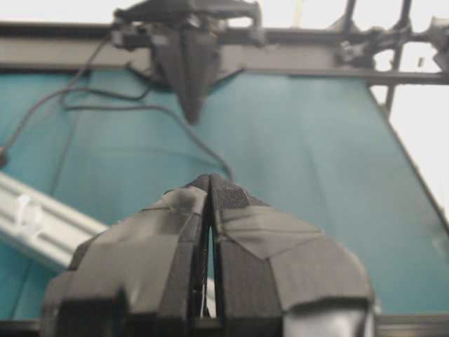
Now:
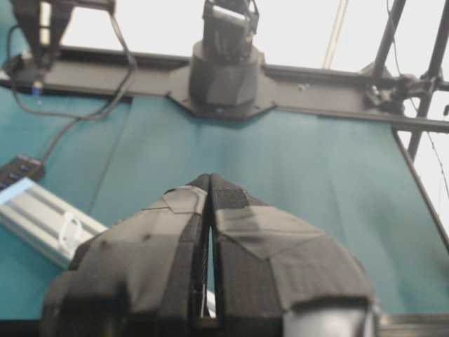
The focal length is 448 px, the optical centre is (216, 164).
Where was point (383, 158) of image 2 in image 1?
[358, 114]
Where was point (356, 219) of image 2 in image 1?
[335, 179]
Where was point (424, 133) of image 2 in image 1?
[399, 86]
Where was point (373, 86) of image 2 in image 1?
[343, 42]
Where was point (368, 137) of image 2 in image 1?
[342, 94]
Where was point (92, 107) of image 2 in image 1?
[48, 84]
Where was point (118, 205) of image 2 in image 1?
[82, 185]
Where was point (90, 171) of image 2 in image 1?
[49, 152]
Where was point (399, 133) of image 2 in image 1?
[373, 88]
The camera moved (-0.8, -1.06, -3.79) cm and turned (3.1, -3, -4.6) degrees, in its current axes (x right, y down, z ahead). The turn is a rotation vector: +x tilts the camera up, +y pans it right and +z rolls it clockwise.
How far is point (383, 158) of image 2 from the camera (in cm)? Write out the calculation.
In image 1: (358, 114)
Lens distortion: small
Corrected for the turn = (358, 114) rotated by (-3.1, 3, 4.6) degrees = (386, 150)
Shift in y = 150 − 158 = -8 px, too small to triangulate
Depth by eye ≈ 73.0 cm
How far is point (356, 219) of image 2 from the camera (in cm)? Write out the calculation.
In image 1: (335, 179)
Lens distortion: small
Corrected for the turn = (335, 179) rotated by (-3.1, 3, 4.6) degrees = (358, 214)
Shift in y = 214 − 219 = -5 px, too small to triangulate
Depth by eye ≈ 61.3 cm
